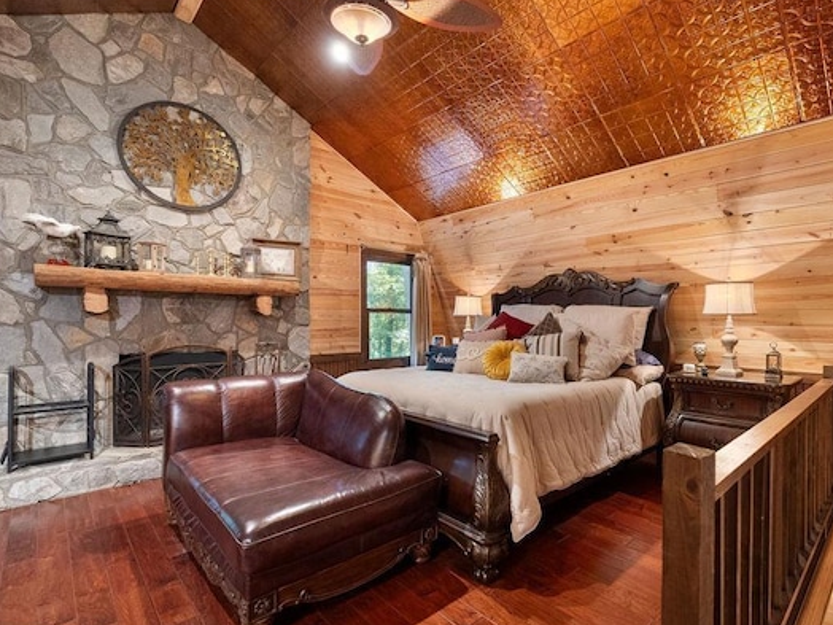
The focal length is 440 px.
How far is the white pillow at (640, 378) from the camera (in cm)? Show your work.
Edges: (616, 376), (663, 367)
True size ≈ 34.9 cm
Size in the image = √((663 - 616)² + (376 - 367)²) = 48 px
Distance = focal length × true size / size in the image = 440 × 34.9 / 48 = 319.9 cm
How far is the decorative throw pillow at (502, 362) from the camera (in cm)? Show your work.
Edges: (484, 352), (524, 352)
True size ≈ 28.8 cm
Size in the image = 524 - 484 = 40 px
Distance = focal length × true size / size in the image = 440 × 28.8 / 40 = 316.8 cm
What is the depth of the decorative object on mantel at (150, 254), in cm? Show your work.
Edges: (135, 256), (166, 256)
True size ≈ 25.1 cm
Size in the image = 166 - 135 = 31 px
Distance = focal length × true size / size in the image = 440 × 25.1 / 31 = 356.3 cm
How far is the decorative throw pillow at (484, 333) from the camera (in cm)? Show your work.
Edges: (462, 336), (506, 333)
True size ≈ 36.3 cm
Size in the image = √((506 - 462)² + (336 - 333)²) = 44 px
Distance = focal length × true size / size in the image = 440 × 36.3 / 44 = 363.0 cm
